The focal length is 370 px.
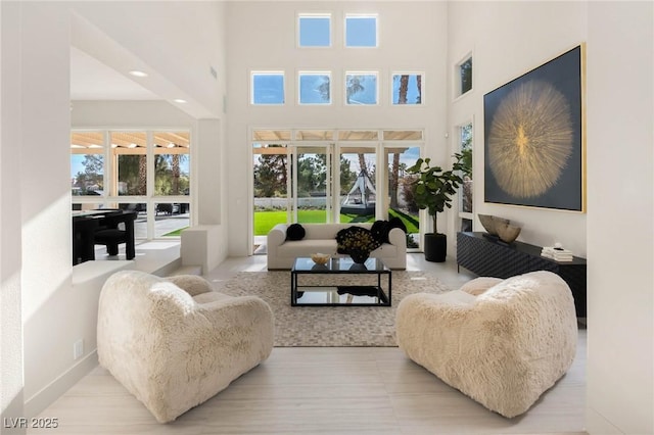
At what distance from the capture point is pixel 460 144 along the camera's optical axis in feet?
23.2

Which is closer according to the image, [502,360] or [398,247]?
[502,360]

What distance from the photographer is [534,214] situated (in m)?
4.57

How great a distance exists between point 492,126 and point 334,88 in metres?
3.26

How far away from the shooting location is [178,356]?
2.10m

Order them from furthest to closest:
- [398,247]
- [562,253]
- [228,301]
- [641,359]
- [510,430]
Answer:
[398,247] → [562,253] → [228,301] → [510,430] → [641,359]

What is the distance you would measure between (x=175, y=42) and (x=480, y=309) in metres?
4.56

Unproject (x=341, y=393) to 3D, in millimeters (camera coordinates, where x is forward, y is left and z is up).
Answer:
(2410, -97, -1157)

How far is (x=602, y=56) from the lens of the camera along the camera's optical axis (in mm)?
1888

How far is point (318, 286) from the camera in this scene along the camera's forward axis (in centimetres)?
492

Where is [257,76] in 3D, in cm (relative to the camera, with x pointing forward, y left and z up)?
(744, 142, 287)

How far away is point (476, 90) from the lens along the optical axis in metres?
6.08

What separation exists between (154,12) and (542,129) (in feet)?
14.9

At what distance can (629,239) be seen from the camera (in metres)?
1.74

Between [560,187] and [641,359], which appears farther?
[560,187]

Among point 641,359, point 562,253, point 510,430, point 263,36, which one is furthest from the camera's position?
point 263,36

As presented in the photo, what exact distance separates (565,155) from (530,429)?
2.99m

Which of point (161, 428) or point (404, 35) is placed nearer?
point (161, 428)

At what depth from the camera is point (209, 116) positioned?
21.6 ft

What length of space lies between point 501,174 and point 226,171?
4946 mm

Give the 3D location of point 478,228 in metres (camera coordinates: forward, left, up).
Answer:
(6.12, -2.53, -0.18)

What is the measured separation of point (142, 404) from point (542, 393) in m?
2.52

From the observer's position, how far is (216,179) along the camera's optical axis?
6.79 meters
